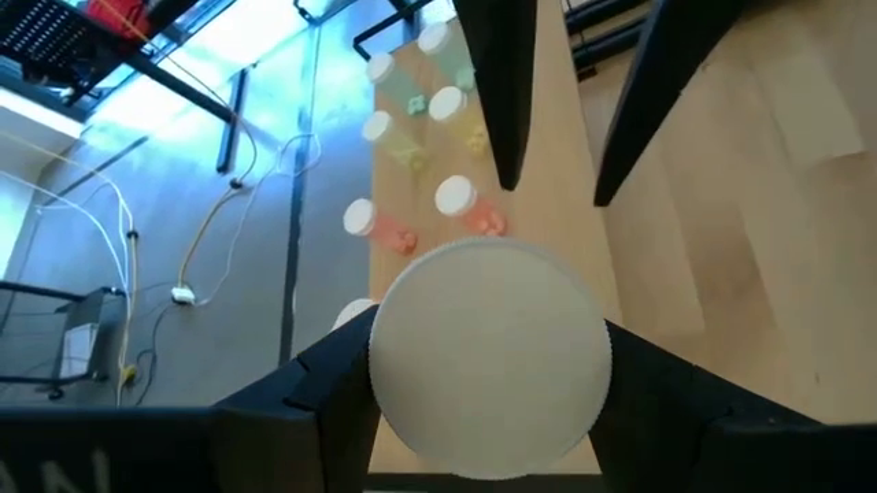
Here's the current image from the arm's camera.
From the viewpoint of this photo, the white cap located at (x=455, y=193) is 29 cm away.
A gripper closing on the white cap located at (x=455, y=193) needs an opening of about 3 cm.
